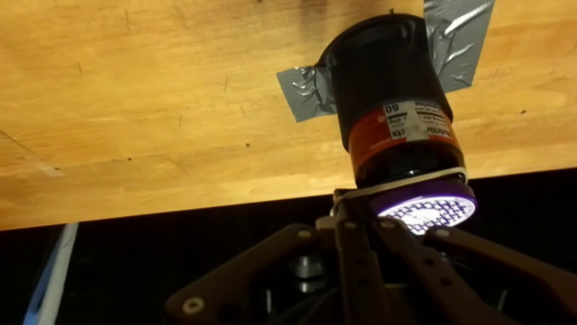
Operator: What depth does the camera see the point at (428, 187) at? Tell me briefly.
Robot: I'd say 18.7 cm.
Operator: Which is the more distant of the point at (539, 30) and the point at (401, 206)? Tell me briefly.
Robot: I think the point at (539, 30).
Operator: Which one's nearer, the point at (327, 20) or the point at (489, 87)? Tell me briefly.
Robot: The point at (327, 20) sits closer.
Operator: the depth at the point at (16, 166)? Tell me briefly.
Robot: Its depth is about 37.3 cm.
